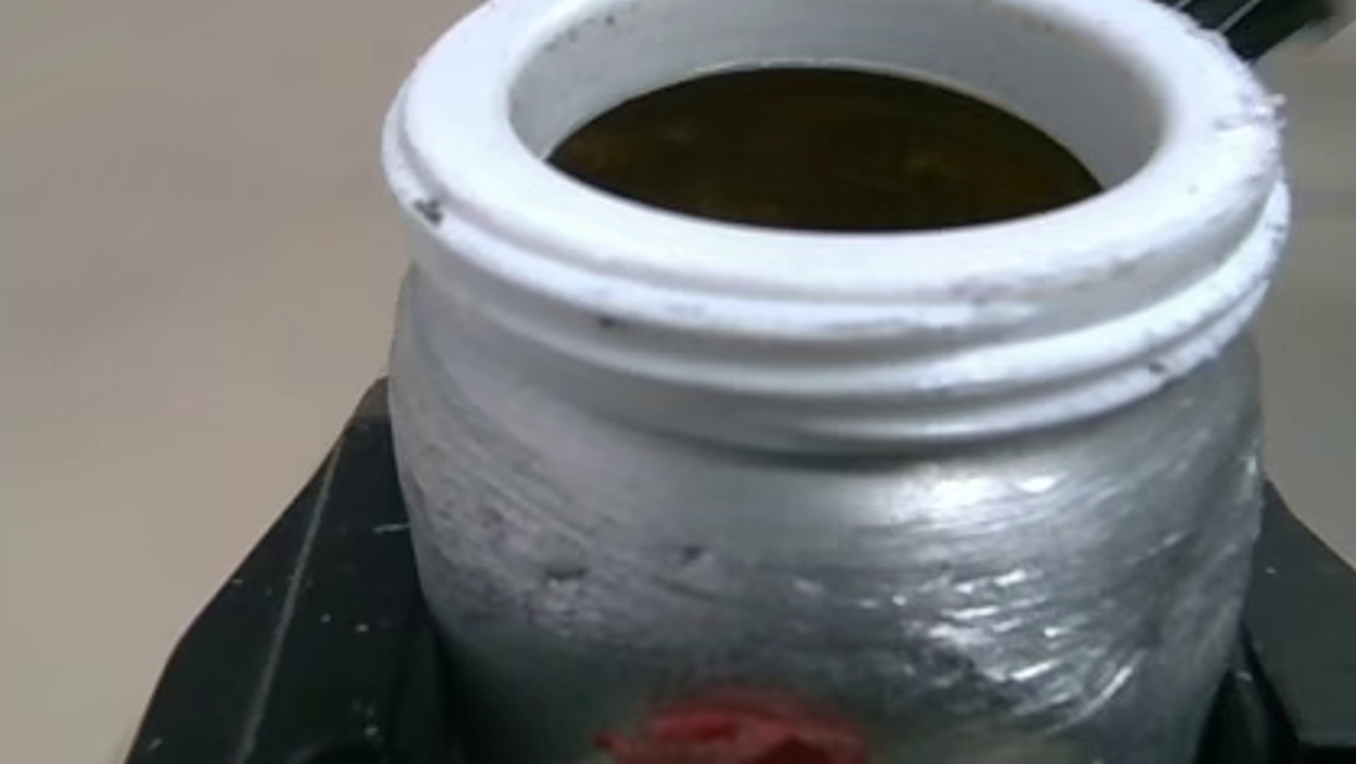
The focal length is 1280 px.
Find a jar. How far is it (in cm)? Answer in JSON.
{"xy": [836, 542], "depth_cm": 5.3}
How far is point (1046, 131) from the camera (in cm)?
6.8
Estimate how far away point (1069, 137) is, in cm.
6.7
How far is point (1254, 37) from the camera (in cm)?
26.5
